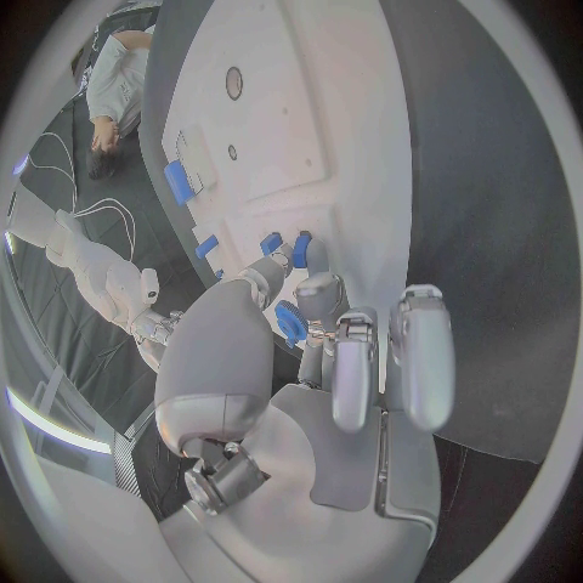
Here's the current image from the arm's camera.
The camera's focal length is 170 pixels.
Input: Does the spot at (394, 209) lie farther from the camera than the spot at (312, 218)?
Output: No
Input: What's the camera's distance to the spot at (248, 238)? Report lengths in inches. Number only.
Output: 7.8
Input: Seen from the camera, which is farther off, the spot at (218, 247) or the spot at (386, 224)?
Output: spot at (218, 247)
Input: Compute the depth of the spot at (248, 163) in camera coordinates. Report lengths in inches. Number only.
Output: 5.0
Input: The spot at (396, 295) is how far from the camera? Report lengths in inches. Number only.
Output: 4.4
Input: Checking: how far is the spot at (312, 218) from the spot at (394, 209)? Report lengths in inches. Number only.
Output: 2.3
